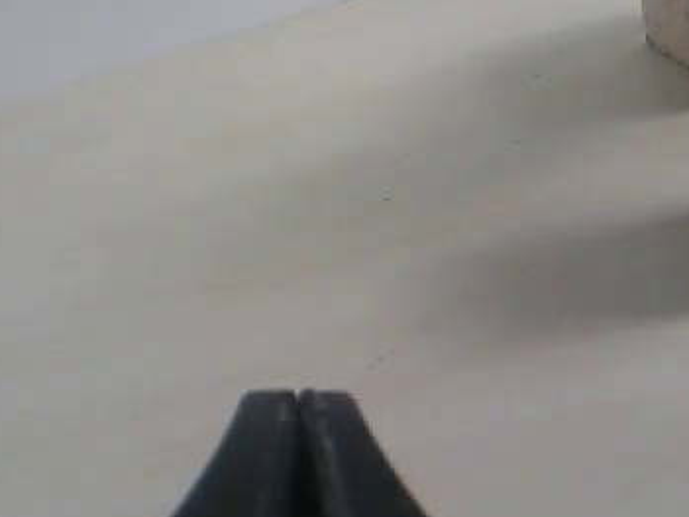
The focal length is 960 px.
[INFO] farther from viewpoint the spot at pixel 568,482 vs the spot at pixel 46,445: The spot at pixel 46,445.
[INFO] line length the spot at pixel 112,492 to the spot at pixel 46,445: 4.8 centimeters.
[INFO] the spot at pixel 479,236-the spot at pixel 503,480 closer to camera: The spot at pixel 503,480.
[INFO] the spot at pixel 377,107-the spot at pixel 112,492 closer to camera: The spot at pixel 112,492.
